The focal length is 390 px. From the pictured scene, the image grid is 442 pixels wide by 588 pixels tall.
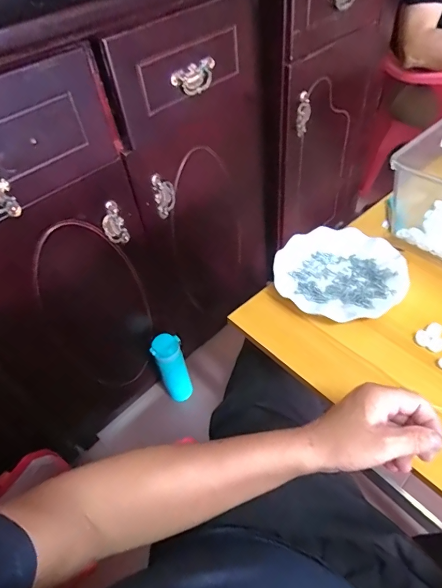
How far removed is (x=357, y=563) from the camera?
396 mm

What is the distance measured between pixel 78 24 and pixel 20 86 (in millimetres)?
107

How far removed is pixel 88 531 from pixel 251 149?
2.397ft

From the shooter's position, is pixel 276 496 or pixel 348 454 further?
pixel 276 496

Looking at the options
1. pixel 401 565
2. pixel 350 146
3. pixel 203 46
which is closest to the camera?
pixel 401 565

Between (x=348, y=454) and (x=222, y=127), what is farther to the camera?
(x=222, y=127)

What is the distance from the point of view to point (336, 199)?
1.155 meters

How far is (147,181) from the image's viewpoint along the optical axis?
27.17 inches

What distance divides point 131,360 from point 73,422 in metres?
0.196

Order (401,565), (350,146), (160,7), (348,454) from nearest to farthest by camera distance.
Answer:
(348,454) → (401,565) → (160,7) → (350,146)

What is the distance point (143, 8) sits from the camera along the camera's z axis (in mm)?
527

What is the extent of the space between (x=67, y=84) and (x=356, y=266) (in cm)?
47.6

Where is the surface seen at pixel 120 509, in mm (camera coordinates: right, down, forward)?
(-86, 185, 336)

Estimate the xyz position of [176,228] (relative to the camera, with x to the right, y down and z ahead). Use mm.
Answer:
(-90, -134, 798)

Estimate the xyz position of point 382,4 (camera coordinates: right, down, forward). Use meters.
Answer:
(0.340, -0.609, 0.822)

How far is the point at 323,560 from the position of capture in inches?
15.74

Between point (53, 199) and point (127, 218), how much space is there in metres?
0.154

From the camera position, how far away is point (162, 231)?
780 mm

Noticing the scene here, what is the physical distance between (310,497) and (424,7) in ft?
3.919

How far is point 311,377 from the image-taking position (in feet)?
1.615

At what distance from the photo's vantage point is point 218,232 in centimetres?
87.7

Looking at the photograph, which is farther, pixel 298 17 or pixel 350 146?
pixel 350 146

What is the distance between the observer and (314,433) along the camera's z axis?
37.2 cm
